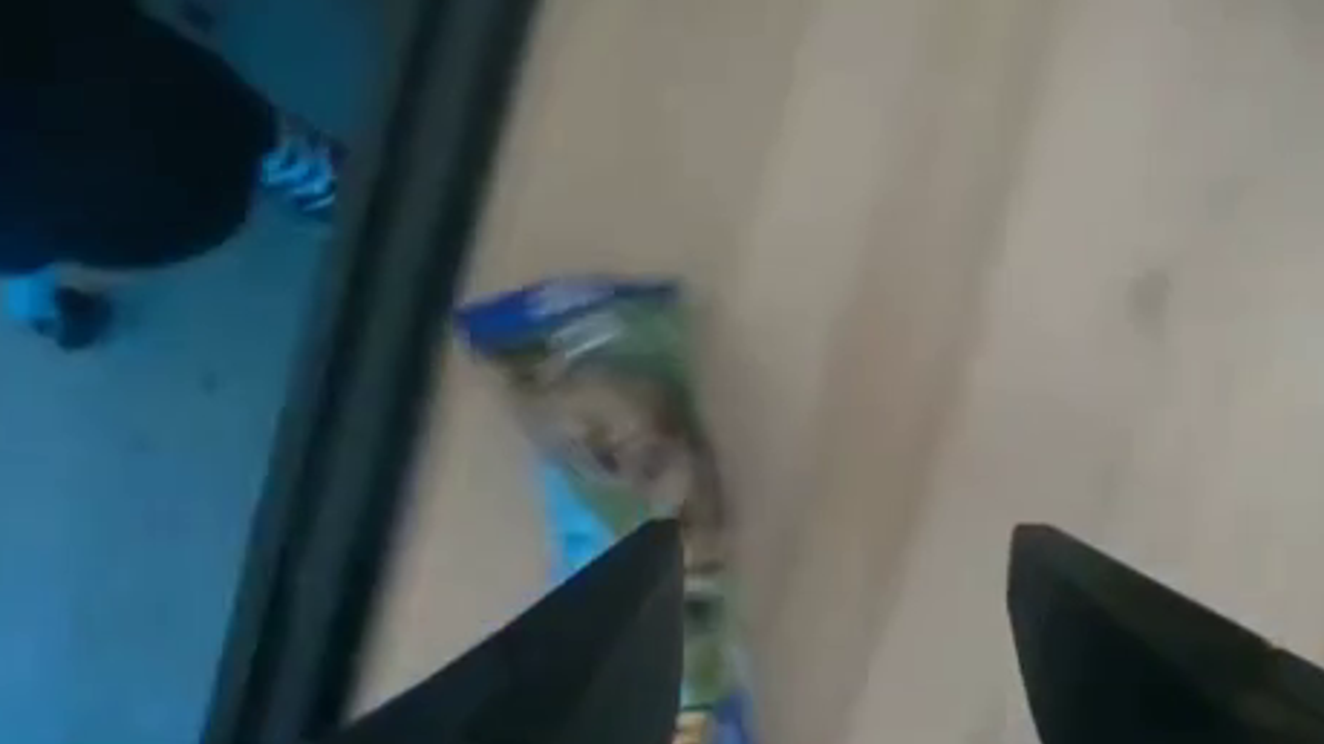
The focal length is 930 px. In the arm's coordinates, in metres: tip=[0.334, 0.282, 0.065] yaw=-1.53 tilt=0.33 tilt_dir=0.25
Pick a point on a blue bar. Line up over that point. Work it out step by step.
Blue bar: at (627, 448)
Spot straight below the gripper: (855, 504)
Offset right in the picture ≈ -0.040 m
Offset up in the picture ≈ 0.012 m
Picture right, in the arm's axes = (cos(yaw), sin(yaw)) = (cos(-1.53), sin(-1.53)) = (0.041, -0.999)
Picture up, in the arm's axes = (-sin(yaw), cos(yaw)) = (0.999, 0.041)
Move = offset right × picture right + offset up × picture up = -0.040 × (0.041, -0.999) + 0.012 × (0.999, 0.041) = (0.010, 0.040) m
New position = tip + move = (0.334, 0.282) + (0.010, 0.040) = (0.344, 0.322) m
Length of the move = √(0.010² + 0.040²) = 0.041 m
Lined up before moving (within 0.02 m)? 0.041 ≥ 0.02, so no
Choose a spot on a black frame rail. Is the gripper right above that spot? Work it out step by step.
Black frame rail: at (387, 333)
Spot straight below the gripper: (855, 504)
Offset right in the picture ≈ -0.087 m
Offset up in the picture ≈ 0.033 m
Picture right, in the arm's axes = (cos(yaw), sin(yaw)) = (cos(-1.53), sin(-1.53)) = (0.041, -0.999)
Picture up, in the arm's axes = (-sin(yaw), cos(yaw)) = (0.999, 0.041)
Move = offset right × picture right + offset up × picture up = -0.087 × (0.041, -0.999) + 0.033 × (0.999, 0.041) = (0.029, 0.088) m
New position = tip + move = (0.334, 0.282) + (0.029, 0.088) = (0.363, 0.370) m
Length of the move = √(0.029² + 0.088²) = 0.093 m
Lined up (within 0.02 m)? 0.093 ≥ 0.02, so no
